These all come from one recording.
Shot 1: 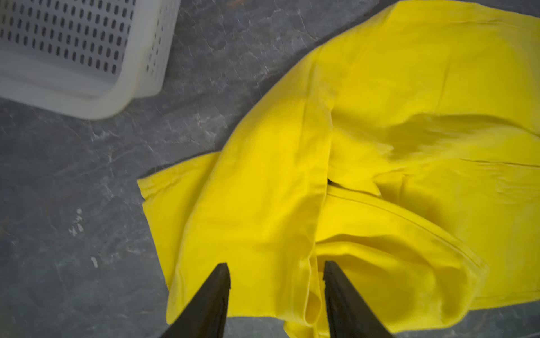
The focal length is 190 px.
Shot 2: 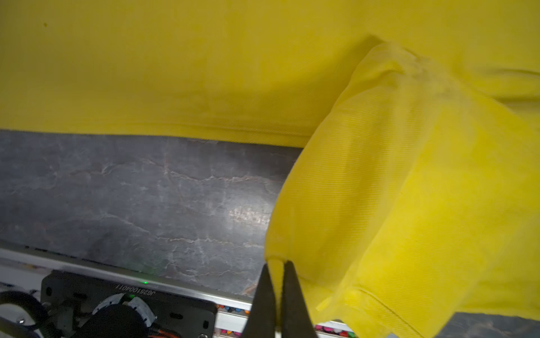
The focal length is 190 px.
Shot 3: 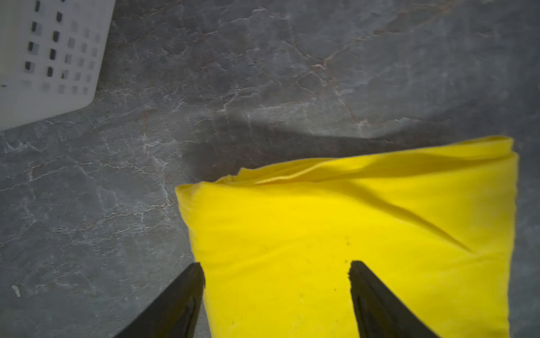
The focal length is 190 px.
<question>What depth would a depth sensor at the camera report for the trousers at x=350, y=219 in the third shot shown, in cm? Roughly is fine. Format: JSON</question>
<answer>{"estimate_cm": 18}</answer>
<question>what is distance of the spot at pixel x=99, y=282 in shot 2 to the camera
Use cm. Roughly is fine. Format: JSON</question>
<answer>{"estimate_cm": 23}</answer>
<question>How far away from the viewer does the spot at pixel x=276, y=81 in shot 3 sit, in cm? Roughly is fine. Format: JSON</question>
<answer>{"estimate_cm": 19}</answer>
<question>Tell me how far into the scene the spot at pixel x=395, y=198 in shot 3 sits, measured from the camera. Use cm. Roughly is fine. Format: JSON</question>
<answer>{"estimate_cm": 18}</answer>
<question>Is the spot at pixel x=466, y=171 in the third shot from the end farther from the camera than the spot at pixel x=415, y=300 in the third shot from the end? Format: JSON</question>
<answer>{"estimate": true}</answer>
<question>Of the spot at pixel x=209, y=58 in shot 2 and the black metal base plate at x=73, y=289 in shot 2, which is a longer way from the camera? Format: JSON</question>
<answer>{"estimate": "black metal base plate at x=73, y=289 in shot 2"}</answer>
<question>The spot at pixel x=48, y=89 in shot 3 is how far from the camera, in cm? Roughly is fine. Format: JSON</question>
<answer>{"estimate_cm": 13}</answer>
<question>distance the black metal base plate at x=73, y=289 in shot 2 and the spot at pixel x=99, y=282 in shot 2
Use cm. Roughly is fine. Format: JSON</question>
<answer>{"estimate_cm": 2}</answer>
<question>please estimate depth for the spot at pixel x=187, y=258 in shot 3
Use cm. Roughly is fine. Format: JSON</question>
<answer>{"estimate_cm": 22}</answer>
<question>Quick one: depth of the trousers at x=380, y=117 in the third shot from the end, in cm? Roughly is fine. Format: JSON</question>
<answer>{"estimate_cm": 25}</answer>
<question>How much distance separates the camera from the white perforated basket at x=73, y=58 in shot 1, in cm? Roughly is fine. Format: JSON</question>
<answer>{"estimate_cm": 23}</answer>
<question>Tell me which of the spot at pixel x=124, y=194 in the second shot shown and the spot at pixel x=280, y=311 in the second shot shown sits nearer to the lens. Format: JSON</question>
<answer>{"estimate": "spot at pixel x=280, y=311 in the second shot shown"}</answer>
